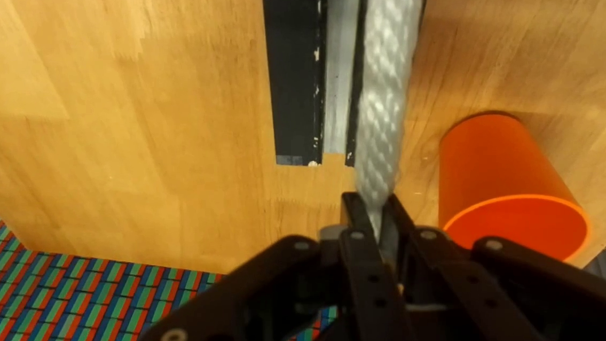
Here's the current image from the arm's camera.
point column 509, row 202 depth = 25.6 cm
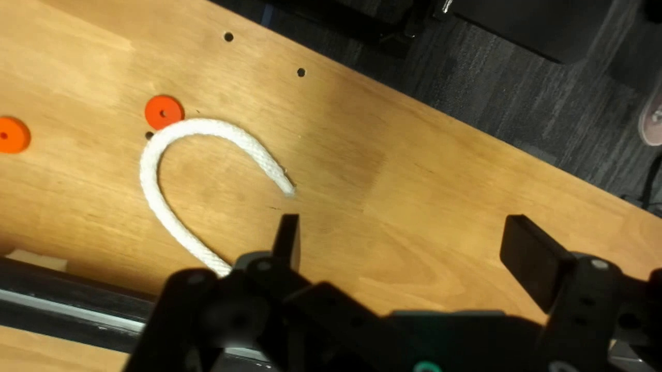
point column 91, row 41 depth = 37.3 cm
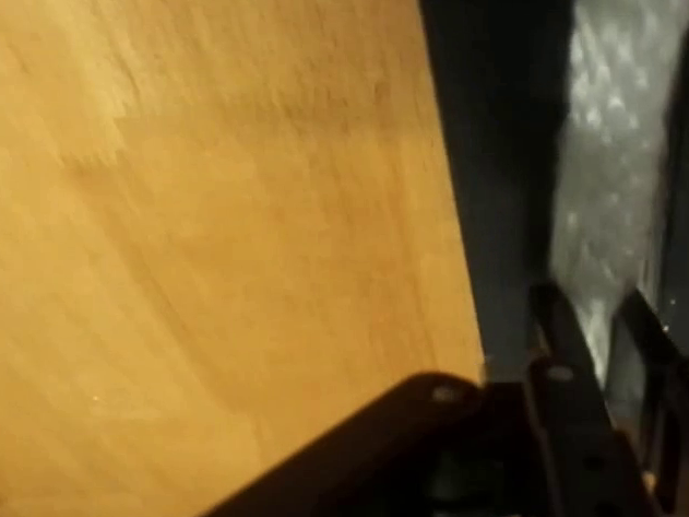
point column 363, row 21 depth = 19.6 cm
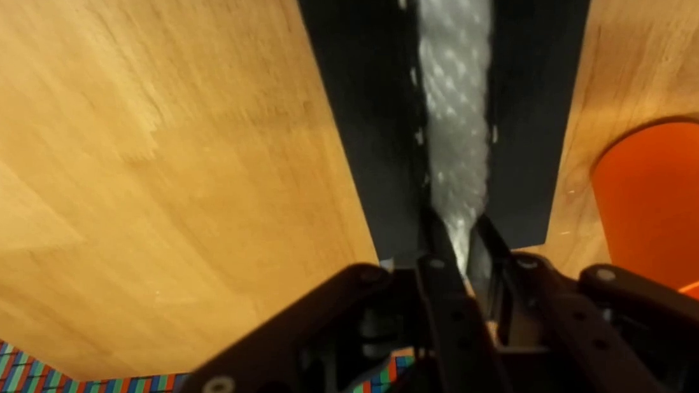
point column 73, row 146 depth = 22.5 cm
